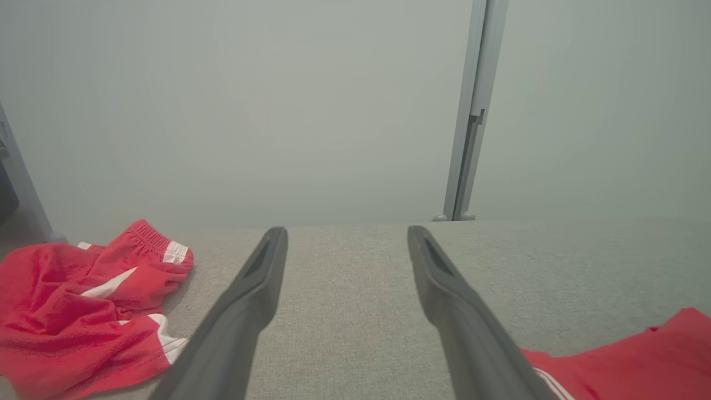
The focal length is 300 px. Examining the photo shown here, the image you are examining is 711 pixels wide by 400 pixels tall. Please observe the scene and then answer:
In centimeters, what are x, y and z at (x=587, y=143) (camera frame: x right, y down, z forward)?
(56.3, -13.8, 73.3)

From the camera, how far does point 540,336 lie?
246 mm

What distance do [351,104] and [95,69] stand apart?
19.59 inches

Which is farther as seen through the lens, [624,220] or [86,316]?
[624,220]

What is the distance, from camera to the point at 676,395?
172mm

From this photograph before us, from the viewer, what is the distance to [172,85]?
1.948ft

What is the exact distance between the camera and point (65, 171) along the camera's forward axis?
629 mm

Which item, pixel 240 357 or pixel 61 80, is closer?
pixel 240 357

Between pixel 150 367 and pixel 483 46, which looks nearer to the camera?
pixel 150 367

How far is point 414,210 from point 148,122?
0.619m

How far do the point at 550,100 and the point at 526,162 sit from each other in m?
0.147

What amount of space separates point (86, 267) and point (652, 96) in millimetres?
1082

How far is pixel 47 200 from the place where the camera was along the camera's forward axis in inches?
25.52

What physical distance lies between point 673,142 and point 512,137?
0.437 m

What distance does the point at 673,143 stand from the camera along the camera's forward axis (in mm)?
744

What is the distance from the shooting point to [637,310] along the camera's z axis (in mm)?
270

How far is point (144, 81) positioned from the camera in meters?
0.583

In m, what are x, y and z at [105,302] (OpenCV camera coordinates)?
(-0.201, 0.082, 0.232)

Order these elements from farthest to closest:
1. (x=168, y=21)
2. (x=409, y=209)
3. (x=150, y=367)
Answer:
1. (x=409, y=209)
2. (x=168, y=21)
3. (x=150, y=367)

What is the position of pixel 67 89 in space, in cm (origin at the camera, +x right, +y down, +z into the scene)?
(-56.1, -21.7, 57.1)

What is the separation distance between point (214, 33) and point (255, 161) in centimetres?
25.1

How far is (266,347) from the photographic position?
0.779ft

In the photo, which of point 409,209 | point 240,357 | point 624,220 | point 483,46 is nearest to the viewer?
point 240,357
